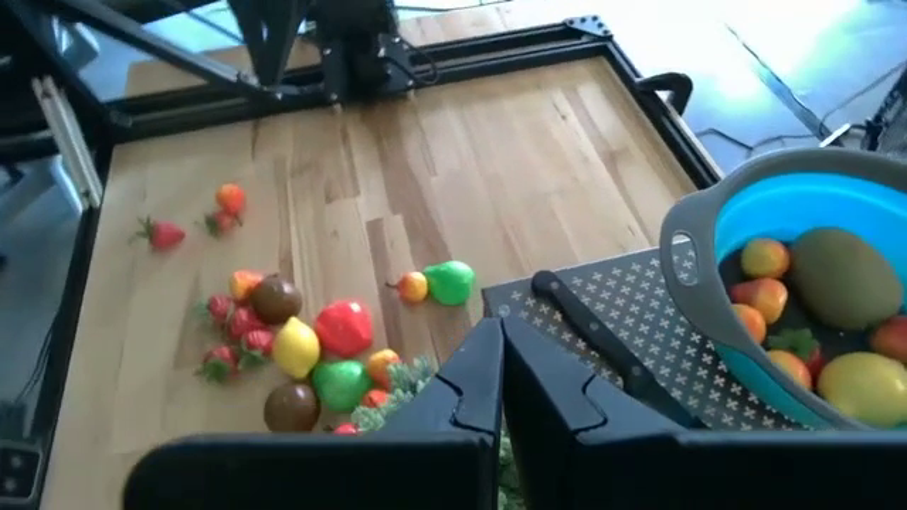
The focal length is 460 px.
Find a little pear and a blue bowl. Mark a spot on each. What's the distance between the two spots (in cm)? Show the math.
Little pear: pixel (451, 275), depth ≈ 48.2 cm
Blue bowl: pixel (798, 190), depth ≈ 31.5 cm
Gap across the image ≈ 25.4 cm
Depth gap = 48.2 - 31.5 = 16.7 cm
Straight-line distance = √(gap across the image² + depth gap²) = √(25.4² + 16.7²) = 30.4 cm
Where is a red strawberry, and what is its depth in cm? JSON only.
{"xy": [218, 370], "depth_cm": 43.6}
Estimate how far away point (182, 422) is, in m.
0.423
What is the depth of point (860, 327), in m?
0.296
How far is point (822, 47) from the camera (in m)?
2.135
